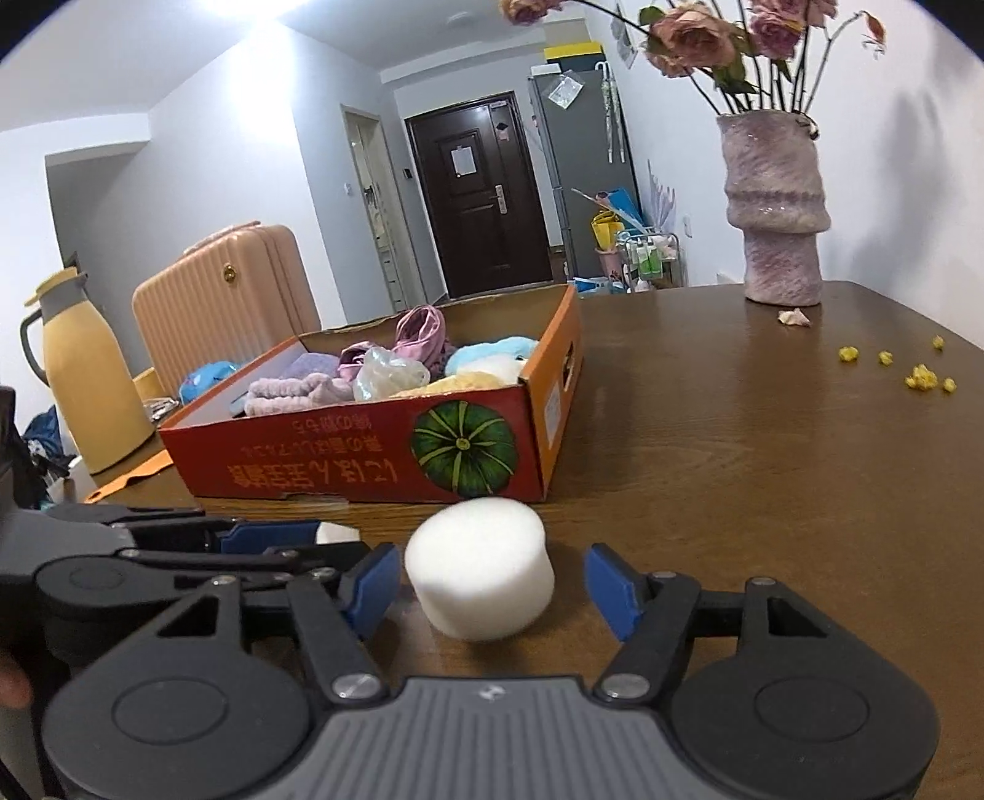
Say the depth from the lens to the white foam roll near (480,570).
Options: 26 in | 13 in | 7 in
7 in
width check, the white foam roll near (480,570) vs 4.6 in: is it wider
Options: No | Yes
No
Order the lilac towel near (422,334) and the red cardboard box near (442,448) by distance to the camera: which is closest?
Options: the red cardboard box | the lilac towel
the red cardboard box
